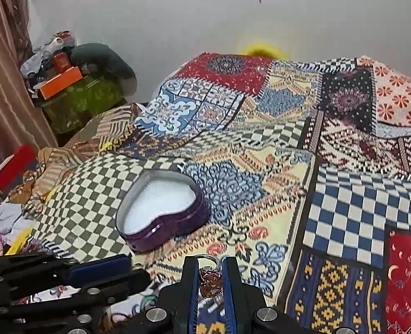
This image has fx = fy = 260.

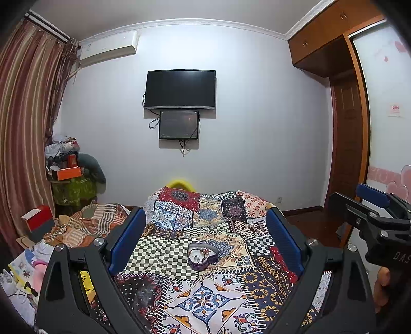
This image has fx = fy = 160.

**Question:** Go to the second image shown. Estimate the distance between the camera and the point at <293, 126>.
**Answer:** Roughly 1.690 metres

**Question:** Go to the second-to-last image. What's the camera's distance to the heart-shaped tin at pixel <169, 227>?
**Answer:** Roughly 0.257 metres

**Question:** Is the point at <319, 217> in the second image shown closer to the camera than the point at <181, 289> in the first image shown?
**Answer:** Nope

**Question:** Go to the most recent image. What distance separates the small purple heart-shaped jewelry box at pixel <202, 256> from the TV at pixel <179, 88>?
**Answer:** Roughly 1.492 metres

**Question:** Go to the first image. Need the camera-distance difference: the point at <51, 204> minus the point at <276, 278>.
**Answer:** Roughly 0.193 metres

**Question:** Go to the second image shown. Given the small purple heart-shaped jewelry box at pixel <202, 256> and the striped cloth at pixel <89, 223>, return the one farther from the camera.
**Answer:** The striped cloth

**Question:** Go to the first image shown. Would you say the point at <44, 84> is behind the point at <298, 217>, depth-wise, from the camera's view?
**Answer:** Yep

